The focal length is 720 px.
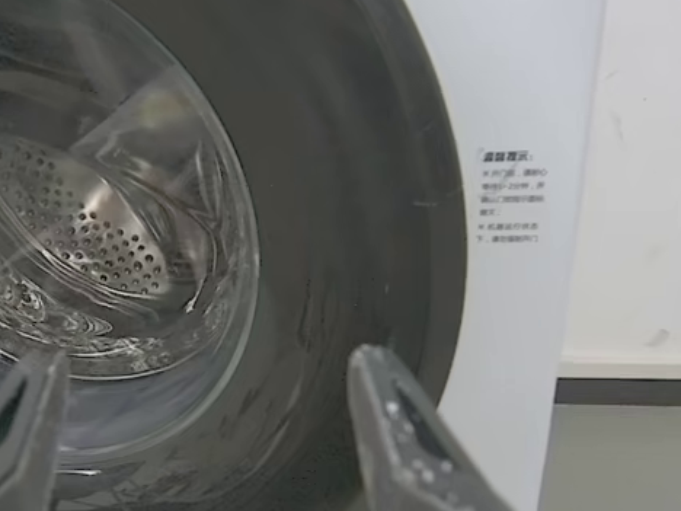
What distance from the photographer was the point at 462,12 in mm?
354

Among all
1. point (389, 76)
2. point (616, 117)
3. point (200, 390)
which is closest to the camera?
point (389, 76)

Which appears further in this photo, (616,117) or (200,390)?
(616,117)

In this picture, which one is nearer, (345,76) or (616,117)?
(345,76)

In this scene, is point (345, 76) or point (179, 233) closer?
point (345, 76)

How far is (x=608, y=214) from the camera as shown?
1028mm

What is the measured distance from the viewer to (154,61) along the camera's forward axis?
0.364m

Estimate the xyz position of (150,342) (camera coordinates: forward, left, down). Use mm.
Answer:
(464, 127, 57)

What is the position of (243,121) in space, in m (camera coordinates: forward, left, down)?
(0.340, 0.046, -0.063)

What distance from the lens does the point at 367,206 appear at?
33.3 cm

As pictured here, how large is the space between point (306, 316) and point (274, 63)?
125mm

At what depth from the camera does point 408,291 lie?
1.123 feet

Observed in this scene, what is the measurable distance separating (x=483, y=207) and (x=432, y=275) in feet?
0.222

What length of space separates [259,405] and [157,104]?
0.176m

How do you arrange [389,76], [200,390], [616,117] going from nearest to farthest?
[389,76] < [200,390] < [616,117]

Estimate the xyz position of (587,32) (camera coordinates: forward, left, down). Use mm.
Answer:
(357, -106, -98)

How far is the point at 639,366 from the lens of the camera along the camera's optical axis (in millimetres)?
1106

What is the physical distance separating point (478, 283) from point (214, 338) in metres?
0.150

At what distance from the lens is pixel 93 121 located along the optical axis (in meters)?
0.415

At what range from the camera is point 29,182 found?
0.442m

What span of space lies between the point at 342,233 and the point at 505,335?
0.404ft

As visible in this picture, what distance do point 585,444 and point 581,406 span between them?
100 millimetres

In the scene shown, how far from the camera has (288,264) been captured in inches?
14.38
